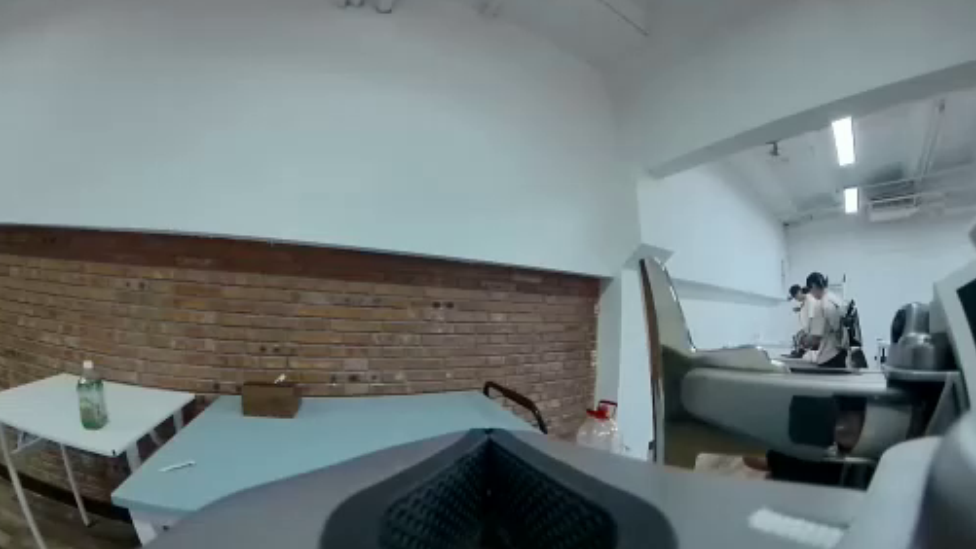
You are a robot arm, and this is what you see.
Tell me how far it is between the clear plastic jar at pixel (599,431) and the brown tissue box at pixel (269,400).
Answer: 144.3 centimeters
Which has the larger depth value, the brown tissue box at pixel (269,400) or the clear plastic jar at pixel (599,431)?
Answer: The clear plastic jar
